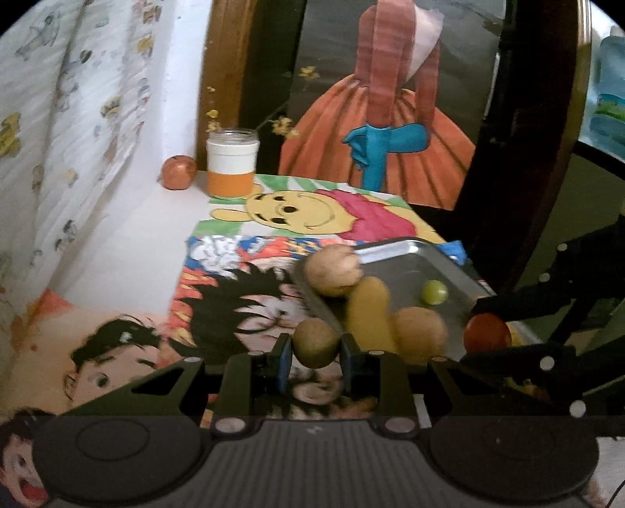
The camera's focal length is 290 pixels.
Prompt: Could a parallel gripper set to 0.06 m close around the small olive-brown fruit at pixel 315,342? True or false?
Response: true

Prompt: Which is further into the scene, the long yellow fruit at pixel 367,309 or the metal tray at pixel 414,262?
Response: the metal tray

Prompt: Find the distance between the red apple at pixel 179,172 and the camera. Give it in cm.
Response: 43 cm

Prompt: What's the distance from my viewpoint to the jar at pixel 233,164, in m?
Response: 0.41 m

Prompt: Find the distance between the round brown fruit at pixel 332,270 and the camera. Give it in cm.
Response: 26 cm

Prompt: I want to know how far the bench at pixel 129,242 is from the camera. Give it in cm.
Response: 30 cm

